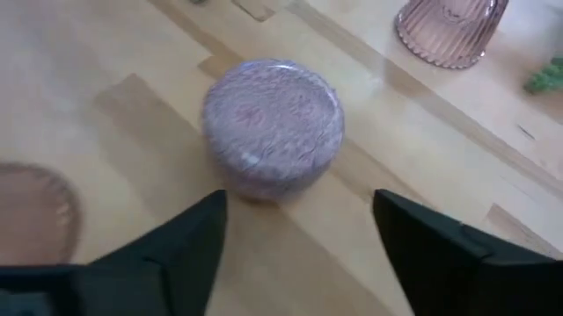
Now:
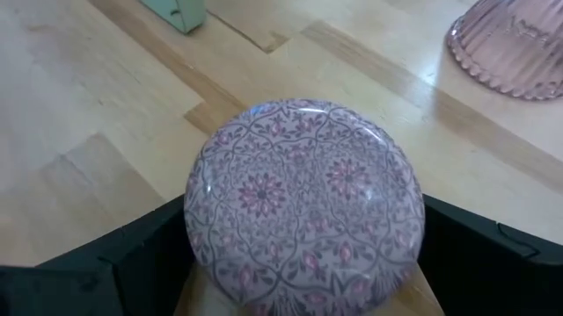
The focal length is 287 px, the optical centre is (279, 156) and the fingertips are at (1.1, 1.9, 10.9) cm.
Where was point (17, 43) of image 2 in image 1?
out of view
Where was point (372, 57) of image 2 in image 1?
[339, 30]
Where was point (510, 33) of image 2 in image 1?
[439, 18]
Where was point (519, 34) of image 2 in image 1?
[446, 20]
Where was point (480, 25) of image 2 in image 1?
[417, 10]
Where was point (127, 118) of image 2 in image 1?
[155, 64]
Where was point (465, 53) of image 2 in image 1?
[406, 32]
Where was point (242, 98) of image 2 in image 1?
[241, 55]
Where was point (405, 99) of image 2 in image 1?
[361, 63]
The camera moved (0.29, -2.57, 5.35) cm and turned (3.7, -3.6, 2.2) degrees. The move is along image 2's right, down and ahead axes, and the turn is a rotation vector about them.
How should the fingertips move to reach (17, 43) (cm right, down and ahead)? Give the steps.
Match in image 1: out of view, so can't triangulate
Depth by eye ~ 15.6 cm
Right of the camera ~ -14.5 cm
Down from the camera ~ -6.3 cm
Offset = (right, down, depth) - fingertips = (-14.5, -6.3, 15.6) - (1.1, 1.9, 10.9) = (-15.6, -8.2, 4.7) cm
Between the fingers? no
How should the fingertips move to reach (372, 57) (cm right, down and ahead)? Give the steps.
Match in image 1: (339, 30)
Lens distortion: small
Corrected for the turn = (339, 30) rotated by (-3.7, 3.6, -2.2) degrees = (352, 47)
Shift in x = 352 - 372 = -20 px
Pixels from centre = 352 - 279 = 73 px
Depth = (focal length * move right - pixels from centre * move ahead) / shift = (287 * 0.29 - 73 * 5.35) / (-20) = (83.23 - 390.55) / (-20) = -307.32 / (-20) = 15.4 cm
Right of the camera = (x - centre x) * depth / focal length = (372 - 279) * 15.4 / 287 = 5.0 cm
Down from the camera = (y - centre y) * depth / focal length = (57 - 156) * 15.4 / 287 = -5.3 cm
Offset = (right, down, depth) - fingertips = (5.0, -5.3, 15.4) - (1.1, 1.9, 10.9) = (3.9, -7.2, 4.5) cm
Between the fingers? no
